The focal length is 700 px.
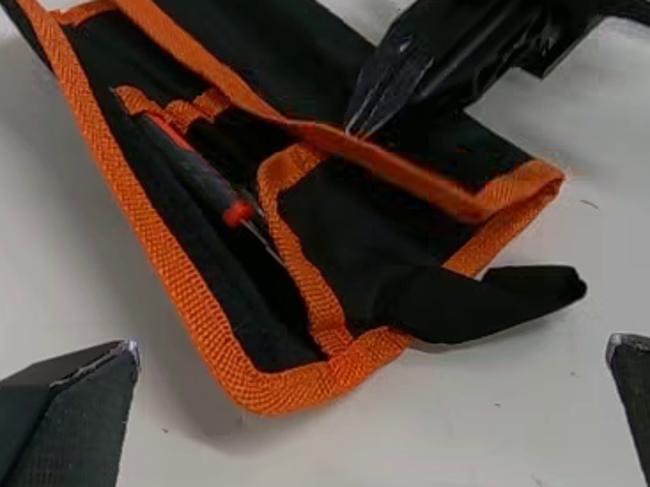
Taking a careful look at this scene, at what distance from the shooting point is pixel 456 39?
0.713 feet

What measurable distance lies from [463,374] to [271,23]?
0.144 m

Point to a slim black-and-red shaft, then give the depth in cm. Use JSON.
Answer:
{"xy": [211, 186], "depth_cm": 19.2}

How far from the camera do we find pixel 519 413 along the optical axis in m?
0.177

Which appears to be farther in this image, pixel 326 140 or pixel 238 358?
pixel 326 140

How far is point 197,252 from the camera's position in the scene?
168 mm

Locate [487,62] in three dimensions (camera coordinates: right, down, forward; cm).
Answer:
(5.1, -5.6, 22.3)

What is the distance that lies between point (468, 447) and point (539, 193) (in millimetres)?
83

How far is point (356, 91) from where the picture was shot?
226mm

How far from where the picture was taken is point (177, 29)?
0.243 meters

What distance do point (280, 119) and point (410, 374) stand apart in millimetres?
89

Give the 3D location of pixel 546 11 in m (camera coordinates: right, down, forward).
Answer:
(0.071, -0.074, 0.229)

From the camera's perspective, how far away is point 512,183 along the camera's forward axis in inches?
8.26

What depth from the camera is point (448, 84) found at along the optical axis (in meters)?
0.217

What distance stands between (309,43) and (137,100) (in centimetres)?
6.9

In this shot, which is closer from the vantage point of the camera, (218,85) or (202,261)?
(202,261)

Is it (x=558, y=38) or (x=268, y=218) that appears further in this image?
(x=558, y=38)

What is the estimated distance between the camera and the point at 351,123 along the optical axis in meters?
0.221
